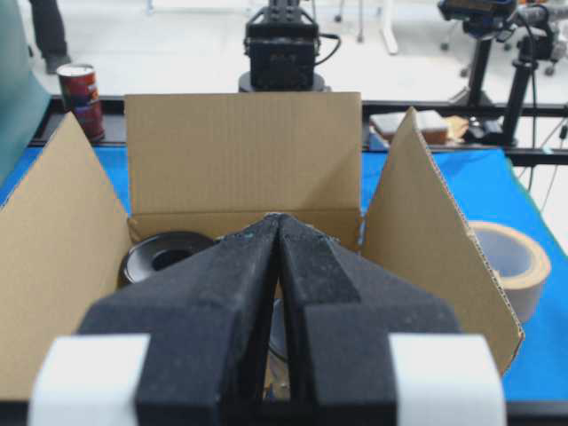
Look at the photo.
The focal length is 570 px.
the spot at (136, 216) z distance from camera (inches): 19.7
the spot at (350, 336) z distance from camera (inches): 2.8
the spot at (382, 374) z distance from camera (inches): 2.6
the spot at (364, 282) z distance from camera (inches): 3.6
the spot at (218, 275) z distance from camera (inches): 3.7
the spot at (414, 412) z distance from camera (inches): 2.5
